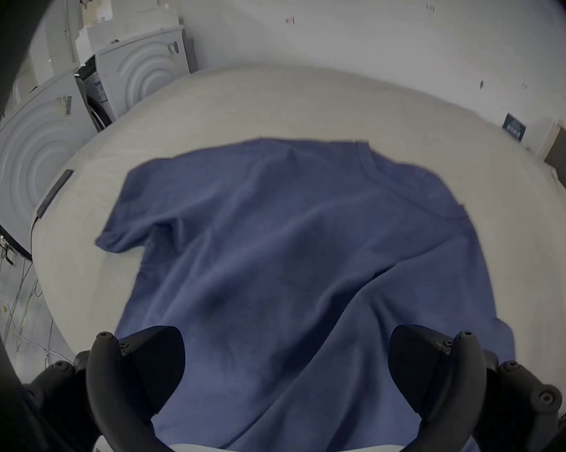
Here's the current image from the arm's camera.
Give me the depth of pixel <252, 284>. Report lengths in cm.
15.3 cm.
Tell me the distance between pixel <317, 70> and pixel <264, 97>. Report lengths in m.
0.467 m.
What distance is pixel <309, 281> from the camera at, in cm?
15.2 cm.
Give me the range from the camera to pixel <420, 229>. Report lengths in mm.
179 mm.
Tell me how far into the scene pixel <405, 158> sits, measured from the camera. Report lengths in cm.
25.1 cm.
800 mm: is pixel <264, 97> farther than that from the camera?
No.
